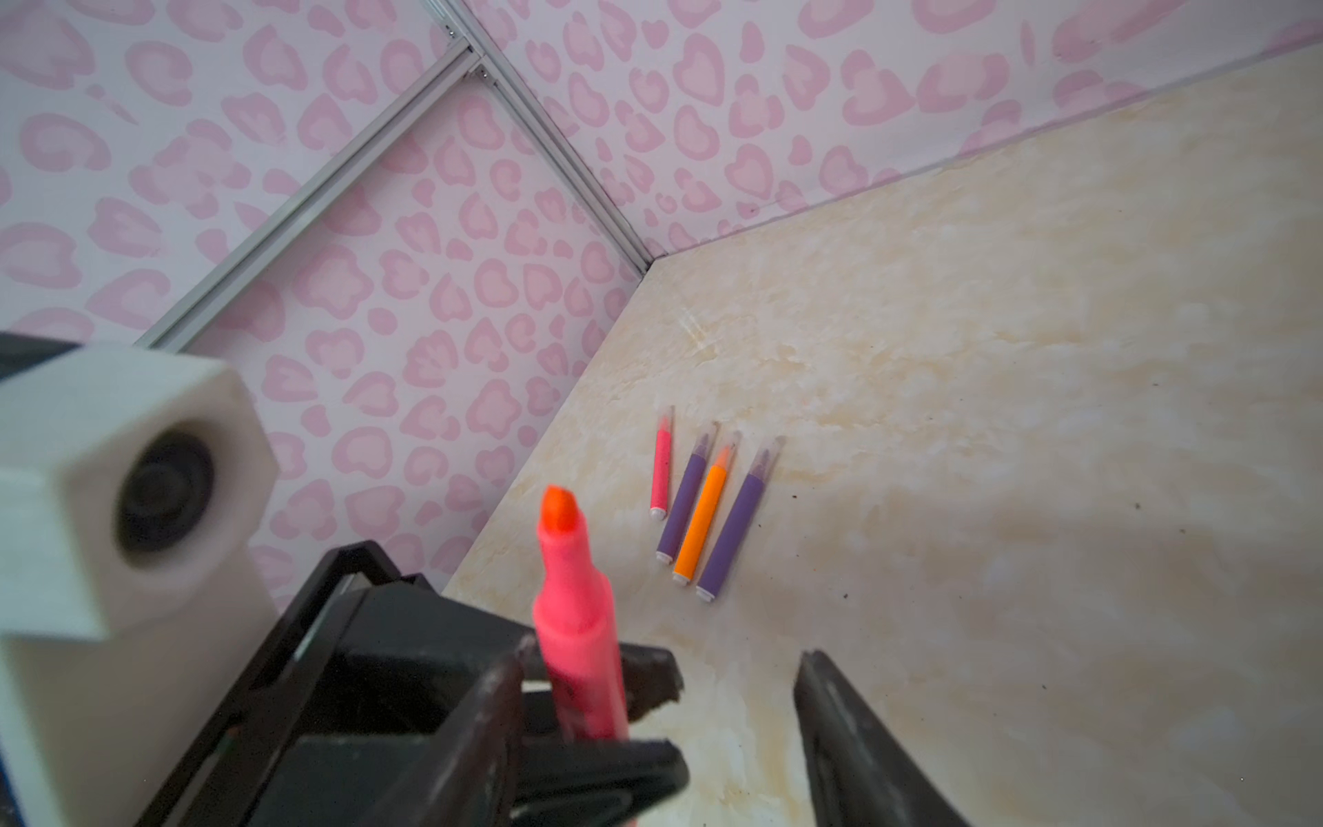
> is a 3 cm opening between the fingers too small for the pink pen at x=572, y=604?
no
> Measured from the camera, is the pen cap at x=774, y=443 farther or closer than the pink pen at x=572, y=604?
farther
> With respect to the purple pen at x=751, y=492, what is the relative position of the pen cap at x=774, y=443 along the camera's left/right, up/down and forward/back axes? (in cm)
right by 2.3 cm, then up by 3.6 cm, then forward by 1.9 cm
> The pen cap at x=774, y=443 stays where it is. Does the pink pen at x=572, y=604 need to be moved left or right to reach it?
right
